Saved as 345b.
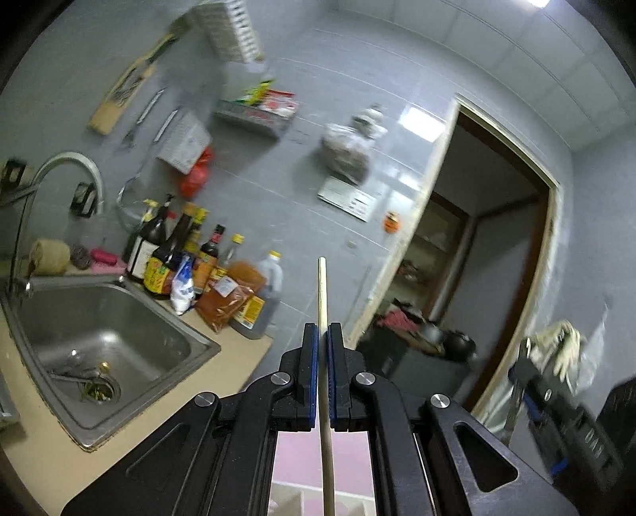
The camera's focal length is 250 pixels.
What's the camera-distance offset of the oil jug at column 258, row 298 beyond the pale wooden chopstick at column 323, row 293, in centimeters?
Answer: Around 49.4 centimeters
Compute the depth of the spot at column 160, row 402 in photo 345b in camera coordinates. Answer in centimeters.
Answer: Around 25.2 centimeters
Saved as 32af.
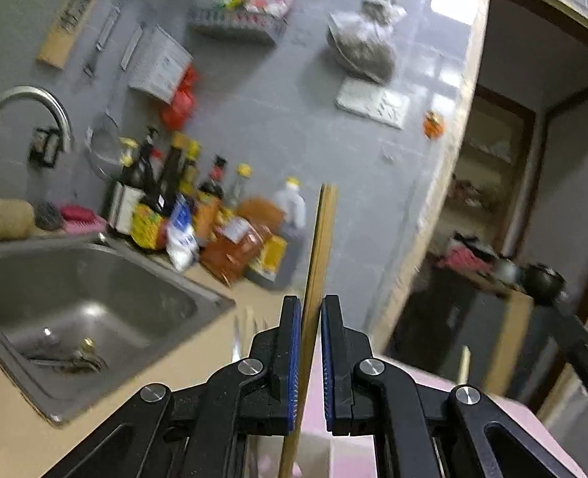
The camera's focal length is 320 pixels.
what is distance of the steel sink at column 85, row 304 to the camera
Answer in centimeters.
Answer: Around 55.2 centimeters
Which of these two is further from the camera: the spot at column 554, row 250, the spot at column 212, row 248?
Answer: The spot at column 554, row 250
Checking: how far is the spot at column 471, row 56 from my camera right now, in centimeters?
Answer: Around 65.0 centimeters
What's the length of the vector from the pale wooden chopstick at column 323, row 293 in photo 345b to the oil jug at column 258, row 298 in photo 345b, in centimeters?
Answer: Around 52.5 centimeters
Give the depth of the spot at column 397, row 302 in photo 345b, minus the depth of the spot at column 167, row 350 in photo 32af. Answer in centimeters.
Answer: 164.9 centimeters
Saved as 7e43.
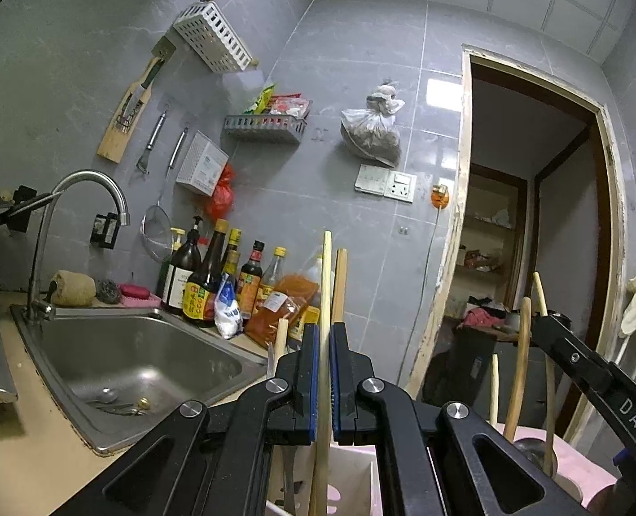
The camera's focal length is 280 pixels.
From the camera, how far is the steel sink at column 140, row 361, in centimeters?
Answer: Around 51.2 centimeters
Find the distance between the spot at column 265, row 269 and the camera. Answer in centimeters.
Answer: Around 80.4 centimeters
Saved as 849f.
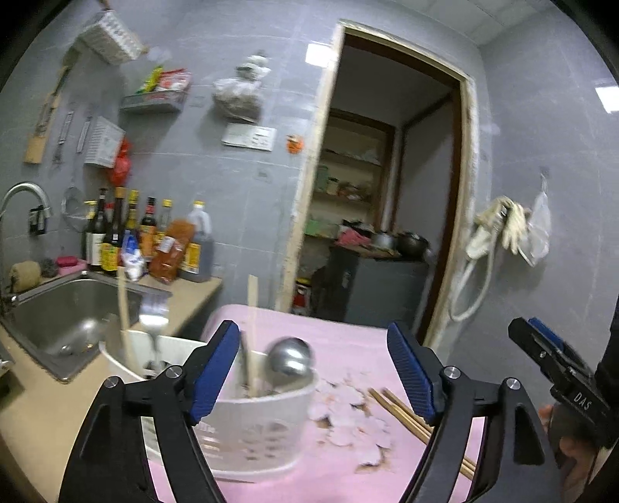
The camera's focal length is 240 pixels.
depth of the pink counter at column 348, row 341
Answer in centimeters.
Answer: Around 50.5 centimeters
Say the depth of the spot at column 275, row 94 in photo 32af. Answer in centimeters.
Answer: Around 75.9 centimeters
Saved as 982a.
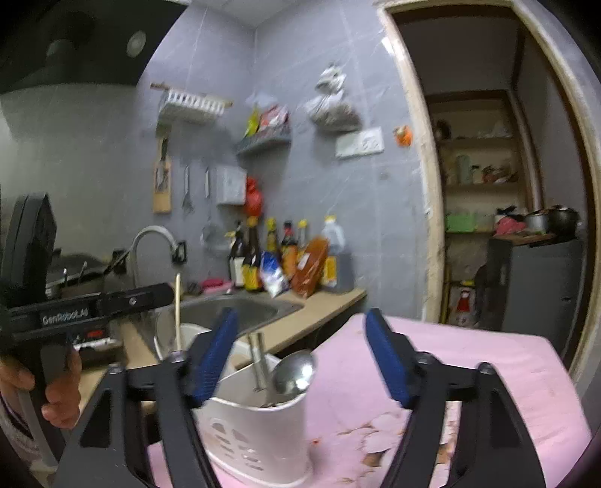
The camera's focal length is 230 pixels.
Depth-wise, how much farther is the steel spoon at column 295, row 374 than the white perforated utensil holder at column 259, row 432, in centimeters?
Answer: Around 3.0 centimeters
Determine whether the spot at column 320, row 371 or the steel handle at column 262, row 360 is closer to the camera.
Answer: The steel handle at column 262, row 360
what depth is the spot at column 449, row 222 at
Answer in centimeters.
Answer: Around 148.4 centimeters
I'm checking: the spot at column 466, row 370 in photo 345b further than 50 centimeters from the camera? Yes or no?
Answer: Yes
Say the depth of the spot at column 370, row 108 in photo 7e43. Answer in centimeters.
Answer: Around 73.6 centimeters
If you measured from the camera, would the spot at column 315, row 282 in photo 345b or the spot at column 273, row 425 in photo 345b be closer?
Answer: The spot at column 273, row 425 in photo 345b
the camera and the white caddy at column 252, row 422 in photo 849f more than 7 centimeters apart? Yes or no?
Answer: Yes
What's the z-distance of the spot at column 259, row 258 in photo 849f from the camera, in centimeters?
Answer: Around 80.3 centimeters
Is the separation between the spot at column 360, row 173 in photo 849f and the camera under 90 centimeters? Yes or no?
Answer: No
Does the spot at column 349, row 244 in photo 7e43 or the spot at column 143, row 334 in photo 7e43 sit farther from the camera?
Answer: The spot at column 349, row 244 in photo 7e43
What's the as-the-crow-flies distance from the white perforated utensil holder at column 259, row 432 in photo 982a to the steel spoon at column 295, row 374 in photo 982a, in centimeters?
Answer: Around 4.9 centimeters
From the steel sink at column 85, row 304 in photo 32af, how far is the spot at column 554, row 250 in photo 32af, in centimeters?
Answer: Around 185.7 centimeters
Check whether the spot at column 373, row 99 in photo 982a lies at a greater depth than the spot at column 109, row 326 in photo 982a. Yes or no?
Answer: Yes
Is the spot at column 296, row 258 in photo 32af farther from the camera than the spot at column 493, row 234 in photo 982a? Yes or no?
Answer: No
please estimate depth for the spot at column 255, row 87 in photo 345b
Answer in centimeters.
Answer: Around 66.7 centimeters
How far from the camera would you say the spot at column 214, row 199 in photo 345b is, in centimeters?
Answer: Around 75.0 centimeters
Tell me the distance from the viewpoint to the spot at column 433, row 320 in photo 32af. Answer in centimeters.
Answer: Around 133.3 centimeters
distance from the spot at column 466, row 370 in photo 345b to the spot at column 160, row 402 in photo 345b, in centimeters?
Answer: Around 144.9 centimeters
